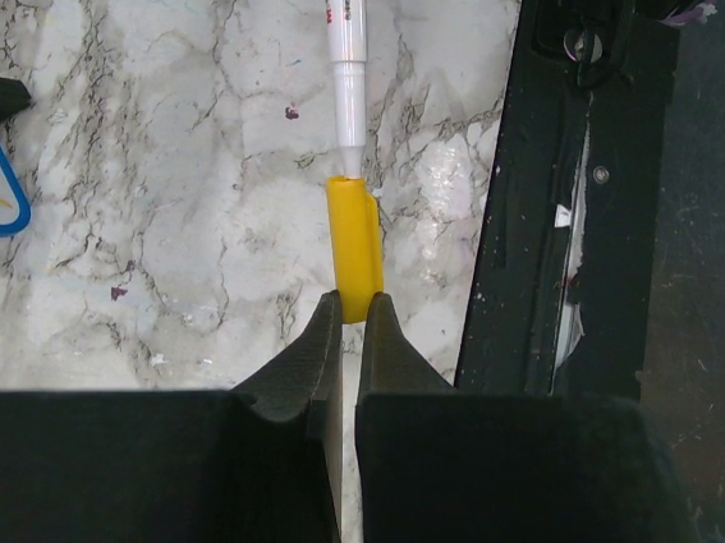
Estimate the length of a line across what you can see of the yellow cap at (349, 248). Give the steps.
Real span: about 1.3 cm
Opposite edges: (333, 250), (380, 246)
Span in the image = sqrt((380 - 333)^2 + (250 - 246)^2) = 47 px
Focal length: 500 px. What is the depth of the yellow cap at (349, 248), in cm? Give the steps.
Depth = focal length * real span / span in the image = 500 * 1.3 / 47 = 13.8 cm
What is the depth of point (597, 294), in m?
0.335
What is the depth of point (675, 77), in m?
0.376
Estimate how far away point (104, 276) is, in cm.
29.1
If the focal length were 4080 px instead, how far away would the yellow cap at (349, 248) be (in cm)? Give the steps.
Depth = focal length * real span / span in the image = 4080 * 1.3 / 47 = 112.9 cm
